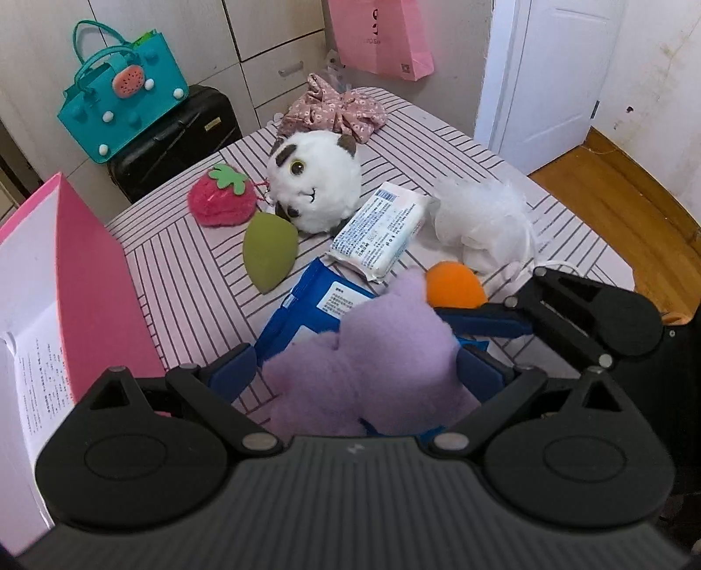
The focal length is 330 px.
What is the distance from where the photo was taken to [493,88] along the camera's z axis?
682mm

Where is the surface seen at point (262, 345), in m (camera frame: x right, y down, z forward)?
(-0.059, 0.048, 0.202)

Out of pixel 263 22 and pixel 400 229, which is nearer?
pixel 400 229

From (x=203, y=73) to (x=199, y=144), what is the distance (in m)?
0.293

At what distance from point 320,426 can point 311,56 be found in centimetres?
120.9

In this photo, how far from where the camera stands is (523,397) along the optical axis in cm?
7.5

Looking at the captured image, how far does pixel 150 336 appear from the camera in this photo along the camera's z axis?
21.8 cm

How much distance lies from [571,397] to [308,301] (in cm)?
17.0

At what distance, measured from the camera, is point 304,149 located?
0.666ft

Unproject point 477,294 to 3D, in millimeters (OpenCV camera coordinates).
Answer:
(73, 14, 183)

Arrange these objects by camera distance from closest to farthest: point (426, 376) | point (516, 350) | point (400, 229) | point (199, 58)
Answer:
point (426, 376) < point (516, 350) < point (400, 229) < point (199, 58)

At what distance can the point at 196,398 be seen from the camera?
0.074 meters

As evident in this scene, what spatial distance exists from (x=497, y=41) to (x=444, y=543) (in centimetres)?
83.6

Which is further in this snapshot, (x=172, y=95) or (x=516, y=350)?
(x=172, y=95)

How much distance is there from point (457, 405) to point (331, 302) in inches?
4.14

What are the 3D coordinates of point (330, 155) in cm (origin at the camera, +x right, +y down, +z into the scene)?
(-1.5, -7.7, 20.8)

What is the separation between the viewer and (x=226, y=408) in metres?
0.072

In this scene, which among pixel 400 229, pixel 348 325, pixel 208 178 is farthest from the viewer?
pixel 208 178

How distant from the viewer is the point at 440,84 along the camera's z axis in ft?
2.484

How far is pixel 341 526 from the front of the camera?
0.039m

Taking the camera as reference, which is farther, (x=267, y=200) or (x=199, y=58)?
(x=199, y=58)

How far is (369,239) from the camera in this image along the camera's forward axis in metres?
0.226

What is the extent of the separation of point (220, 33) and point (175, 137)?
0.386 meters
